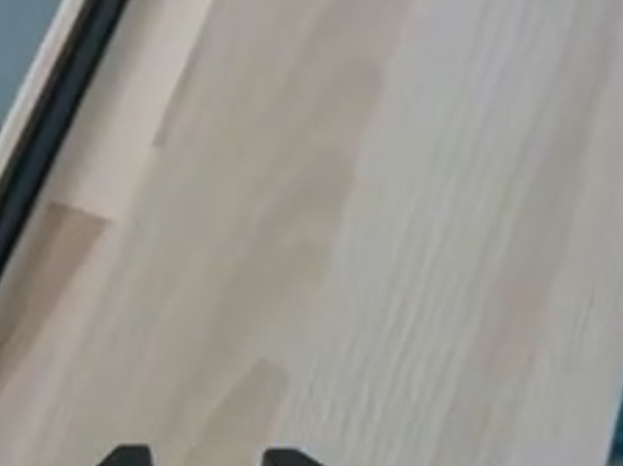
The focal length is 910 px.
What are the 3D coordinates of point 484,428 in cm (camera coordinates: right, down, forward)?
(6.5, 7.6, 36.5)

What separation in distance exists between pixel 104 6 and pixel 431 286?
31.9 centimetres

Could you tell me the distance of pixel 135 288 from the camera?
388mm

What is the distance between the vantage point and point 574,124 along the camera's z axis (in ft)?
1.364

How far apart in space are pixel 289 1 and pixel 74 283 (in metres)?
0.201

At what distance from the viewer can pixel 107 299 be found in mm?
386

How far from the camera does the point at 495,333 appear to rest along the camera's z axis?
1.249 feet

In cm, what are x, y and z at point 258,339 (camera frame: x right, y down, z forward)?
(-2.3, 4.4, 37.9)

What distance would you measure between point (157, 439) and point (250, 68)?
176 mm

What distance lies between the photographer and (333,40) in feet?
1.422

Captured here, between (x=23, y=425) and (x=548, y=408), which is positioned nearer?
(x=548, y=408)

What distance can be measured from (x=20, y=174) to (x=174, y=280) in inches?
7.87

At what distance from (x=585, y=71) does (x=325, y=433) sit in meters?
0.193

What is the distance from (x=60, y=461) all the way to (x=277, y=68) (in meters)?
0.203

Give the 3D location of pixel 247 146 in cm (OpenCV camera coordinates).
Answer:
(-3.0, -3.8, 41.4)

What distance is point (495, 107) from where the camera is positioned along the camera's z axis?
0.419 metres

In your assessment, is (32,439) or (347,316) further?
(32,439)

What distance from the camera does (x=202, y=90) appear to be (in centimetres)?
42.5

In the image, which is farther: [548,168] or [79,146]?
[79,146]

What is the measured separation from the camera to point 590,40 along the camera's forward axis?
0.430 meters

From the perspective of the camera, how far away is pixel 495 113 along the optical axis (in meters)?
0.418
